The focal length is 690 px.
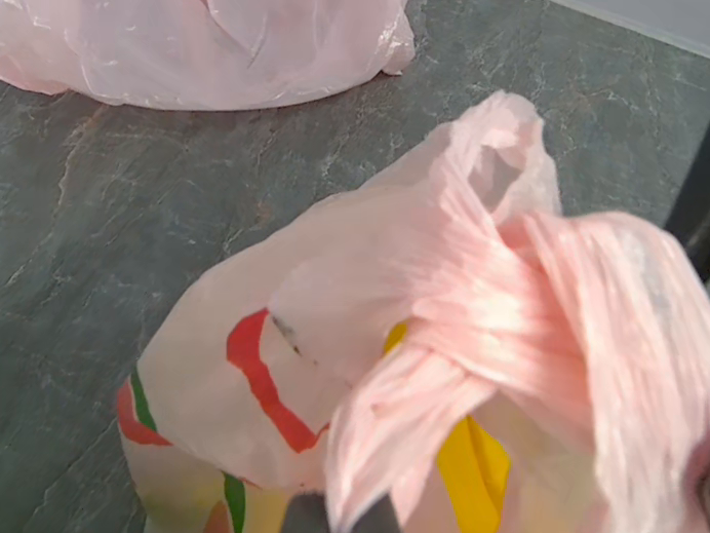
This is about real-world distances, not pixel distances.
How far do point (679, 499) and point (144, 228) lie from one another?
0.378m

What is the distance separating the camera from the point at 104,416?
0.371m

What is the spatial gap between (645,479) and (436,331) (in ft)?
0.109

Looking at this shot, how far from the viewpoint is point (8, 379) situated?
37.7 cm

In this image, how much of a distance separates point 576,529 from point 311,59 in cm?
40.6

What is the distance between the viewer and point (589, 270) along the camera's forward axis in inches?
4.10

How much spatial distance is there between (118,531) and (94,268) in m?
0.141

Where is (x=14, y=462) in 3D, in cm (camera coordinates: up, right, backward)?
(-8.8, -17.0, -35.6)

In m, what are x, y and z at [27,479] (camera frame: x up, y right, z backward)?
(-0.095, -0.161, -0.353)

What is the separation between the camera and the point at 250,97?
45.9cm

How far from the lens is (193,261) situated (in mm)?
422

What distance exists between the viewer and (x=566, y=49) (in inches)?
21.57

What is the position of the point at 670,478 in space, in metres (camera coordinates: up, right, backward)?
(-0.026, 0.043, -0.103)

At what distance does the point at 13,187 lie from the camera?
1.447 feet

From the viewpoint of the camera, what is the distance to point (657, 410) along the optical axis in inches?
4.07

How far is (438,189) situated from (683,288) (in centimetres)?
3.8

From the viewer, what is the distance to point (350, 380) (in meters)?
0.120

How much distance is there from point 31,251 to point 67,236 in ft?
0.072
